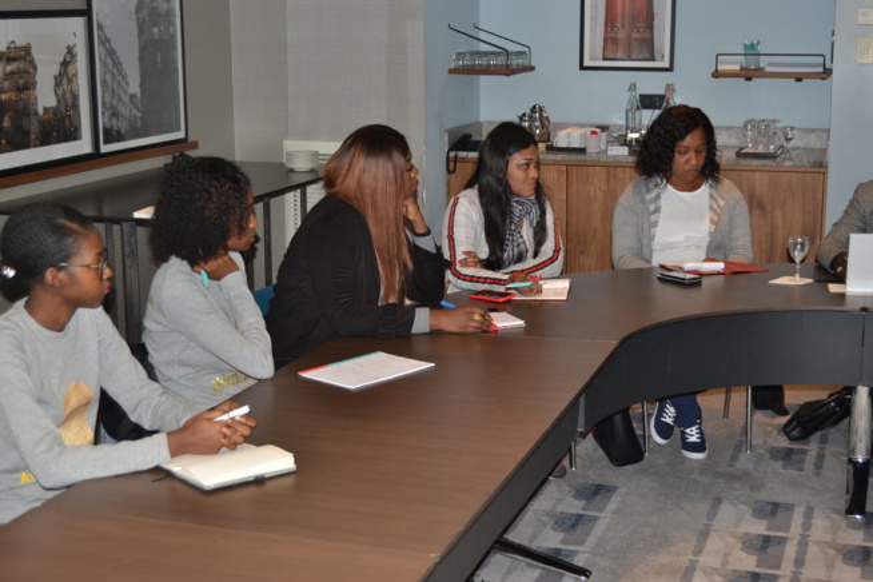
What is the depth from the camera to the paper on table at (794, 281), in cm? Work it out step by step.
Edges: (769, 281), (813, 280)
True size parallel to the image plane ≈ 15.0 cm
Size in pixels = √((813 - 769)² + (281 - 280)²) = 44 px
Focal length ≈ 1060 px
Distance from the camera = focal length × true size / size in pixels = 1060 × 15.0 / 44 = 361.4 cm
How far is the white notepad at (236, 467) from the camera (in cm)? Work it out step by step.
Edges: (173, 476), (293, 454)
True size parallel to the image plane ≈ 22.7 cm
Size in pixels = √((293 - 173)² + (476 - 454)²) = 122 px
Distance from the camera = focal length × true size / size in pixels = 1060 × 22.7 / 122 = 197.2 cm
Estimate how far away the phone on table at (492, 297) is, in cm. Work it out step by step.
Edges: (469, 295), (514, 297)
True size parallel to the image plane ≈ 14.4 cm
Size in pixels = √((514 - 469)² + (297 - 295)²) = 45 px
Distance from the camera = focal length × true size / size in pixels = 1060 × 14.4 / 45 = 339.2 cm
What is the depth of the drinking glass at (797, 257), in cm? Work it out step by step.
Edges: (798, 235), (798, 279)
True size parallel to the image plane ≈ 14.7 cm
Size in pixels = 279 - 235 = 44 px
Distance from the camera = focal length × true size / size in pixels = 1060 × 14.7 / 44 = 354.1 cm
